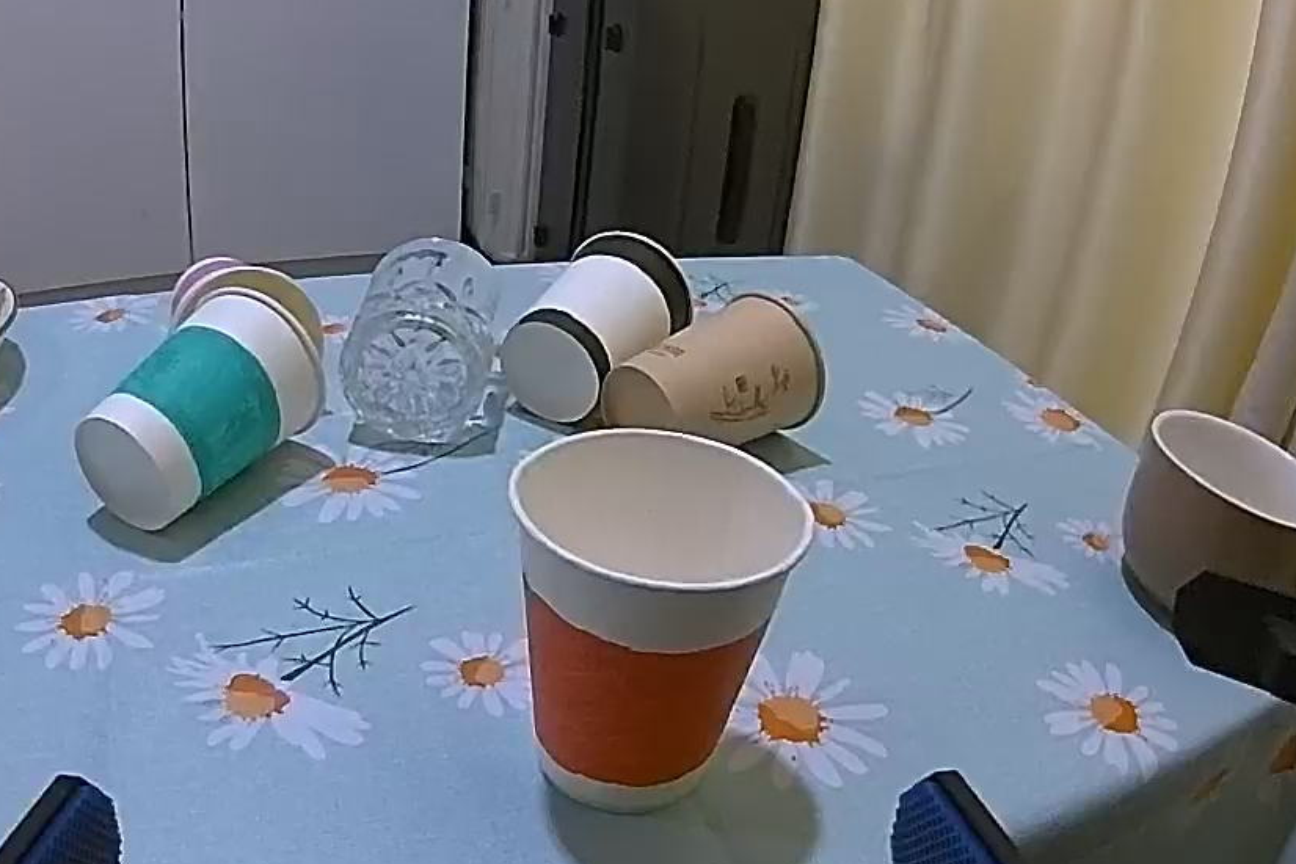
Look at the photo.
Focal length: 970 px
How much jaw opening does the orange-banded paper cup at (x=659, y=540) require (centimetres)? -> Approximately 6.2 centimetres
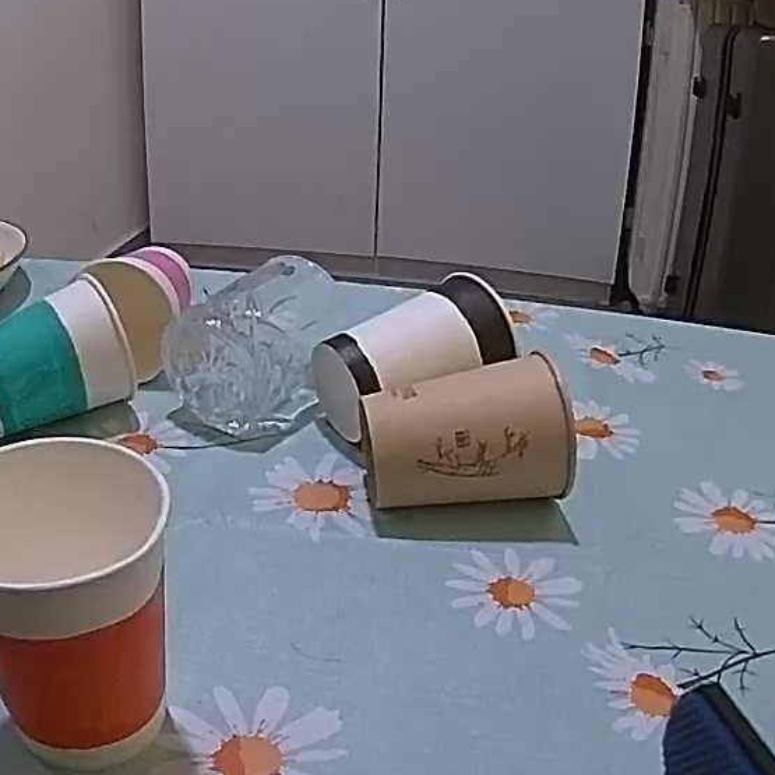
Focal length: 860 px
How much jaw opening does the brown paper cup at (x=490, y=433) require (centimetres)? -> Approximately 5.7 centimetres
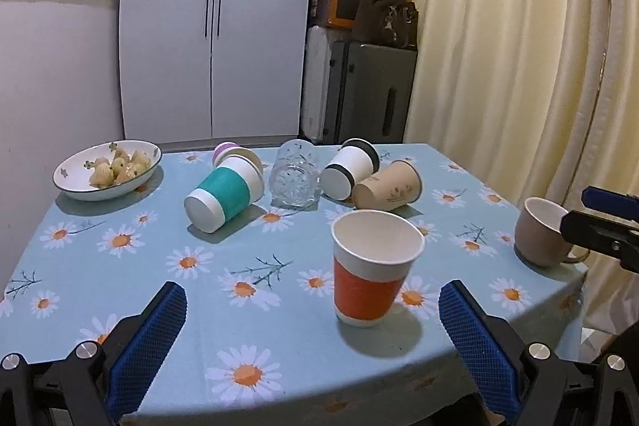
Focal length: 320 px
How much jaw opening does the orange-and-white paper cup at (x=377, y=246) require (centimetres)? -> Approximately 6.1 centimetres
